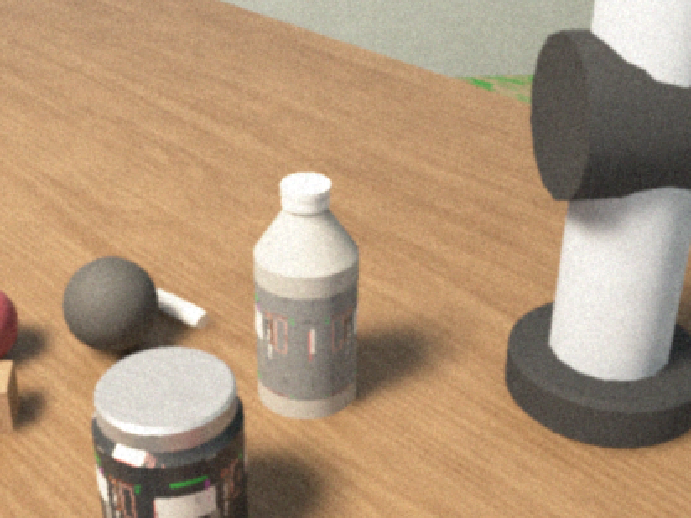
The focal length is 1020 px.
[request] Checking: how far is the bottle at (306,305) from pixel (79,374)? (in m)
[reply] approximately 0.185 m
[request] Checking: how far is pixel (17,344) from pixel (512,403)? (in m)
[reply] approximately 0.351 m
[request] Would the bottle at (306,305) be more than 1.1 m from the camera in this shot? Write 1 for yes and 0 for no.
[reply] 0
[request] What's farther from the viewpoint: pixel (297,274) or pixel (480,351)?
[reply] pixel (480,351)
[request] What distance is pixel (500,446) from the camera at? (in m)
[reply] approximately 0.642 m
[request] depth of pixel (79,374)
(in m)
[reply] approximately 0.699 m
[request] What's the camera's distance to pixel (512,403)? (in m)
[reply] approximately 0.680 m
